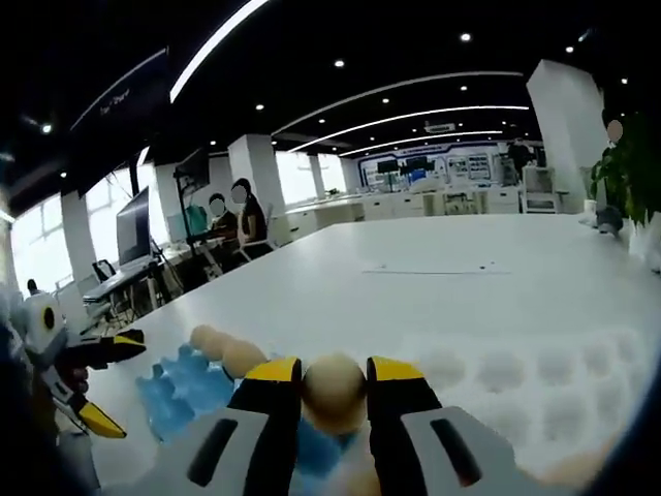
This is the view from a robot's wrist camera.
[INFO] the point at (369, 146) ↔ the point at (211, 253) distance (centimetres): 555.2
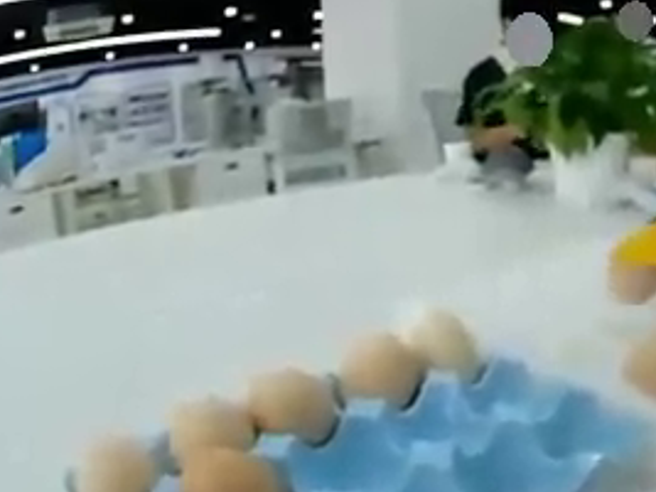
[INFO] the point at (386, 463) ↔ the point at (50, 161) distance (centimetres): 295.0
